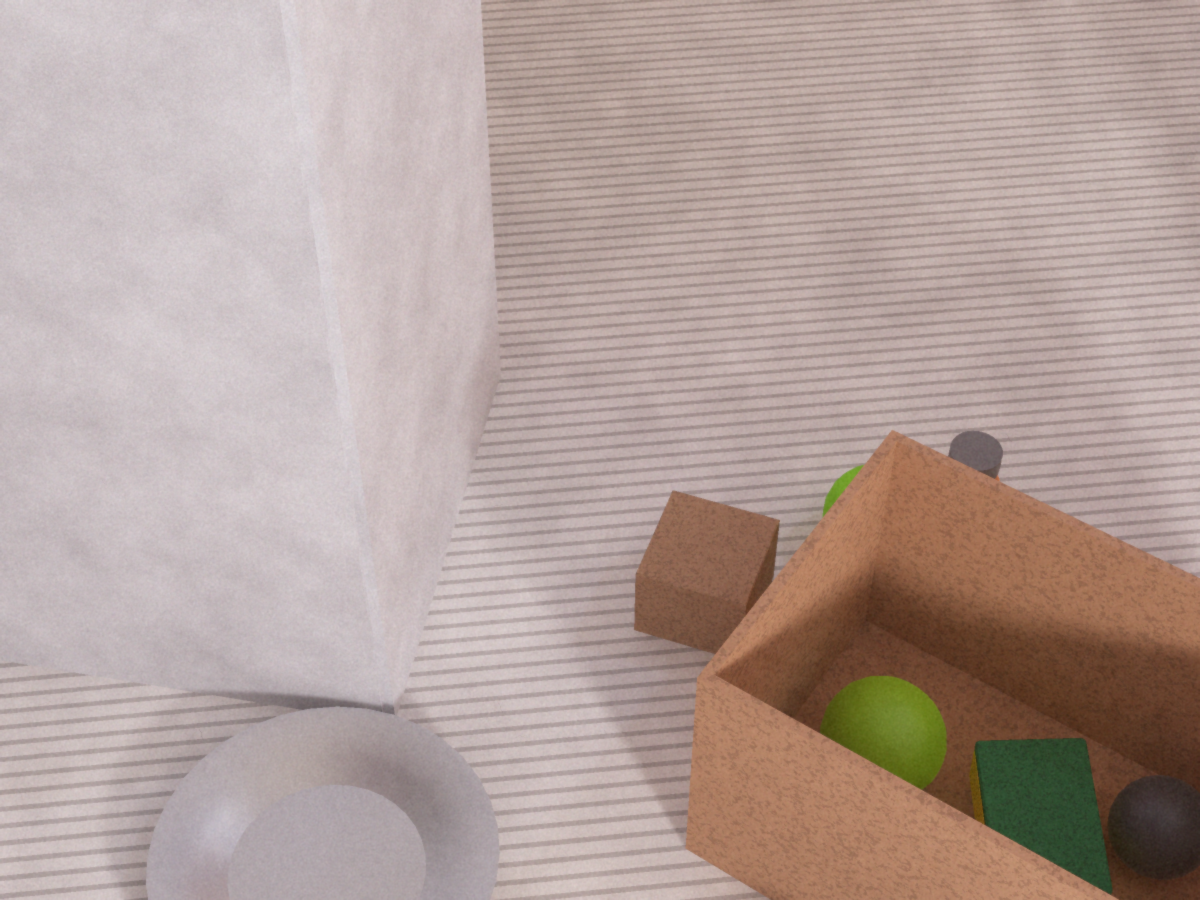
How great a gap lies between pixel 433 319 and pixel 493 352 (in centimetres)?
19.9

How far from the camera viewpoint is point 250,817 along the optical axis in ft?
3.67

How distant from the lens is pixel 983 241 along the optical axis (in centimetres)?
143.7

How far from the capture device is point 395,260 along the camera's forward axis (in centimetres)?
100.3

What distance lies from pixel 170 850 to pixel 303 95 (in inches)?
18.65

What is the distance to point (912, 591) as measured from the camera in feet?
3.82

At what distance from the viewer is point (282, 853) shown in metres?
1.10

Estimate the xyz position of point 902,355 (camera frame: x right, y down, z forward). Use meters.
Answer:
(0.209, -0.065, 1.362)

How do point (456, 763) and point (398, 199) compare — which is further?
point (456, 763)

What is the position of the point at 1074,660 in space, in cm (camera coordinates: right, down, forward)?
(26.9, 11.9, 111.7)

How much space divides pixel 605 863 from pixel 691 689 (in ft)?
0.42

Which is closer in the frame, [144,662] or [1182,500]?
[144,662]

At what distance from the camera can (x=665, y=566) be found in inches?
46.00

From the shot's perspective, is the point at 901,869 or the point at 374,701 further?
the point at 374,701

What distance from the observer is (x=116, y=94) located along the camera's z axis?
828 millimetres

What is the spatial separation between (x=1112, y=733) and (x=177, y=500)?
1.791 ft

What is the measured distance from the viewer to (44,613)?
114.5cm

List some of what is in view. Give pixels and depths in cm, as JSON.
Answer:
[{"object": "ball", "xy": [1157, 827], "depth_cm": 105.8}, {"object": "box", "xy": [703, 571], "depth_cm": 116.6}]
